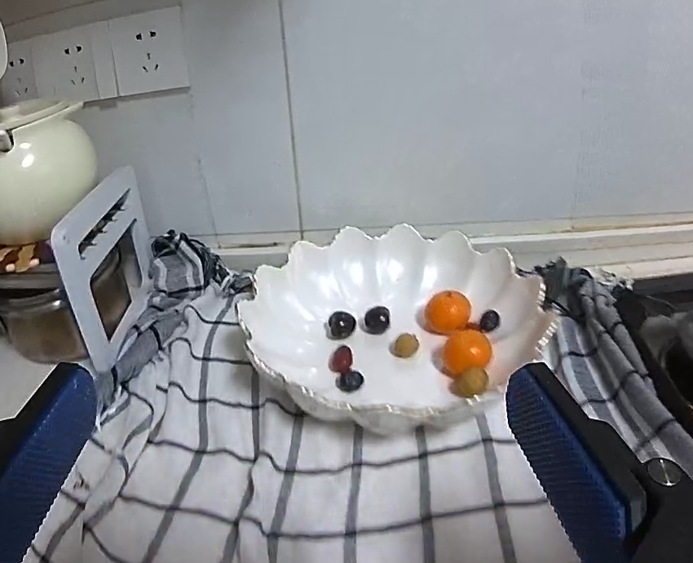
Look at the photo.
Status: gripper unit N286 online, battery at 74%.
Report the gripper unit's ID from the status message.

The gripper unit's ID is N286.

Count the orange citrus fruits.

Two

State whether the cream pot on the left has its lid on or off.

The cream pot has its lid on.

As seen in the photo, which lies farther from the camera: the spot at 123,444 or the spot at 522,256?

spot at 522,256

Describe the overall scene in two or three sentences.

A white dish with a wavy rim sits on a black, grey and white checked cloth on a counter, holding several small fruits in orange, dark purple, red and yellow-green. A cream pot and a grey rack stand to the left, with power sockets on the pale wall above. Two blue and black gripper fingers reach in from the lower corners.

